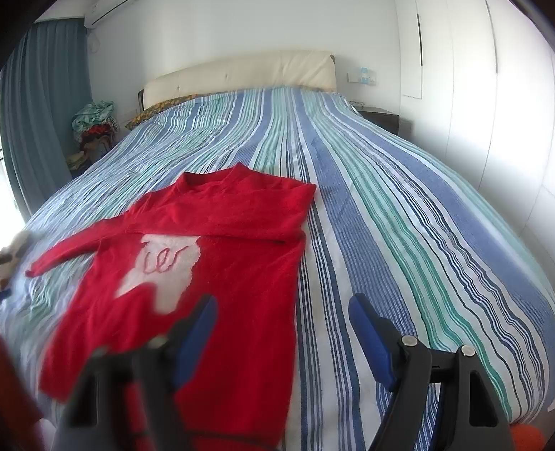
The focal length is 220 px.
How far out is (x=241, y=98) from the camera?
1314 millimetres

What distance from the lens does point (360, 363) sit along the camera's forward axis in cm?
15.2

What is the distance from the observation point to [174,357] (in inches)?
2.51

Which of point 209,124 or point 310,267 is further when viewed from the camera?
point 209,124

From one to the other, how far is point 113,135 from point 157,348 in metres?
2.489

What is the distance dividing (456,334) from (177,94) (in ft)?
6.363

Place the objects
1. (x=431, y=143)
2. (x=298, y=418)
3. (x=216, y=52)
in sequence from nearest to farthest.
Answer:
1. (x=298, y=418)
2. (x=431, y=143)
3. (x=216, y=52)

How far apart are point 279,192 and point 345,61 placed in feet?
5.529

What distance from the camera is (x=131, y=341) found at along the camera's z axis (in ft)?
0.564

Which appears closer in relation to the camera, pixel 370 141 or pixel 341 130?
pixel 370 141

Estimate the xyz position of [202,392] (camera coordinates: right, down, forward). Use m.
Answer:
(-0.064, 0.139, 0.138)

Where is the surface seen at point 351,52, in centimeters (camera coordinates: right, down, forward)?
(58.7, -140.9, 129.7)

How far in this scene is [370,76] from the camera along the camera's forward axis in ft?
4.606

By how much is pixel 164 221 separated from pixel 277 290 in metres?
0.256

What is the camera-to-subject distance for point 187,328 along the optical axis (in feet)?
0.267

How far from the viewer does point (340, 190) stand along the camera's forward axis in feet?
1.247

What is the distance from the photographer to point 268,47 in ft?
4.347

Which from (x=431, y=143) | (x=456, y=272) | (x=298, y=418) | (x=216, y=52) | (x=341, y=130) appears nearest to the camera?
(x=298, y=418)

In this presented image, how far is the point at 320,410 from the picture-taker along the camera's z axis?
0.122 metres

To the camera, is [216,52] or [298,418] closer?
[298,418]

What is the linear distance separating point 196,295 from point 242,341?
0.076 meters

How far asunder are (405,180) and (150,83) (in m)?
2.040

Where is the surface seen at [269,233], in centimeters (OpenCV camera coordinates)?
(-1.0, 1.0, 29.4)
